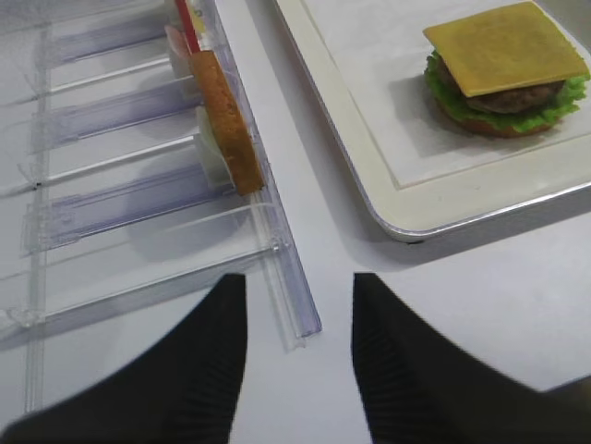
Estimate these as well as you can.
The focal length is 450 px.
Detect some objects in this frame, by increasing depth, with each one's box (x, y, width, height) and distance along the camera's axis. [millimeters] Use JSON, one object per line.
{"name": "brown bread slice", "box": [190, 51, 74, 144], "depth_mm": 263}
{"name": "white metal tray", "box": [276, 0, 315, 242], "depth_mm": 318}
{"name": "burger with cheese", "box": [424, 1, 166, 137], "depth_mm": 319}
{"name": "clear acrylic rack", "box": [0, 0, 321, 426], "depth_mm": 351}
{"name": "white paper sheet", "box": [302, 0, 289, 187], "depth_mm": 413}

